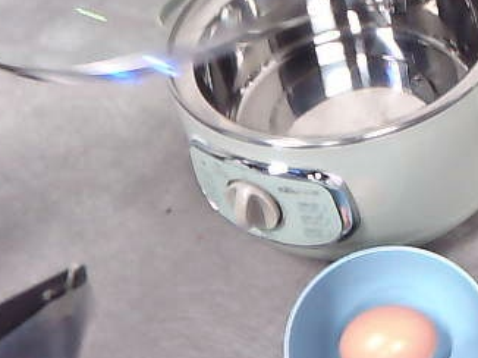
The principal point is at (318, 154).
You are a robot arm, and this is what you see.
Operator: Taking the point where the gripper's fingers meet when closed as the origin, give the x, y, z location of the egg in mm along the camera axes, x right, y down, z forward.
Robot: (42, 83, 249)
Operator: How far and in which direction is the sage-green steamer from the gripper's fingertips? Give it as x, y, z in mm using camera axes x right, y down, z forward.
Robot: (64, -7, 264)
